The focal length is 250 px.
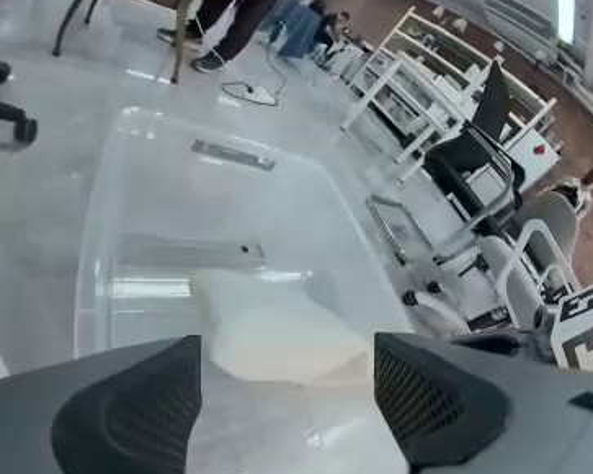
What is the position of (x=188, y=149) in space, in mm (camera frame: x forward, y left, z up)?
(392, 190, 151)

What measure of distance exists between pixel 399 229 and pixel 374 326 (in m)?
1.058

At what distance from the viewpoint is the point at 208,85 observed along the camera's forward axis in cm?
108.8

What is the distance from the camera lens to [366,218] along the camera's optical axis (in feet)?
4.055

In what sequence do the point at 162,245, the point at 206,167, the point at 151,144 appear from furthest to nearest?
the point at 162,245 → the point at 206,167 → the point at 151,144

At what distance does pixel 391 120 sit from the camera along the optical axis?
11.959ft

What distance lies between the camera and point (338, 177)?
133.2 centimetres

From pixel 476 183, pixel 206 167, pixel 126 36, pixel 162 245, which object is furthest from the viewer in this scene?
pixel 476 183

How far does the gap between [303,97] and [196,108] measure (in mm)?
1291

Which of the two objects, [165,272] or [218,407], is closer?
[218,407]

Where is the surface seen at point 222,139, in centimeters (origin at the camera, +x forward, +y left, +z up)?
(41.3, 13.4, 17.6)

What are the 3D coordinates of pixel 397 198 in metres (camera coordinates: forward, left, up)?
(1.739, -0.756, 0.278)

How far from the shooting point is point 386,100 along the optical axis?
372.5cm

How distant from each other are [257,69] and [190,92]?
102.7 cm

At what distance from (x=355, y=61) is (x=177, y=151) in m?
5.163

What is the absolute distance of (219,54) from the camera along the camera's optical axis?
1.171 meters

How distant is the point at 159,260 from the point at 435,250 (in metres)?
1.098

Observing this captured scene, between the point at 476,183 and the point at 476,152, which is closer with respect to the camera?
the point at 476,152

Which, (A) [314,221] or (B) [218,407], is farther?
(A) [314,221]

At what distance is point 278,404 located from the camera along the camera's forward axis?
1.446 ft

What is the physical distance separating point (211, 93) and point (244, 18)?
50.2cm

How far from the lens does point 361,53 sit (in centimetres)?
402.3

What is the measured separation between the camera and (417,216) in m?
1.786
